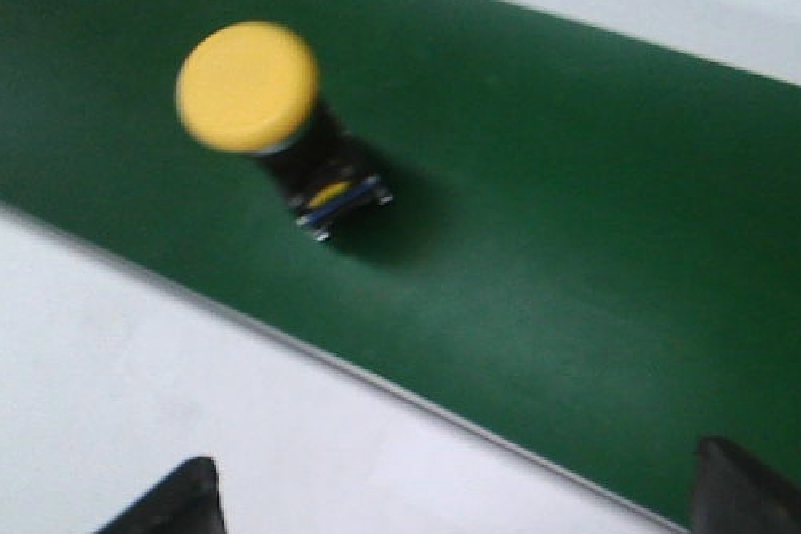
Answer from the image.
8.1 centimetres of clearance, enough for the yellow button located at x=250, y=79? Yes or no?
Yes.
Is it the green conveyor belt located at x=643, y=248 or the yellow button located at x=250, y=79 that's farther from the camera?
The green conveyor belt.
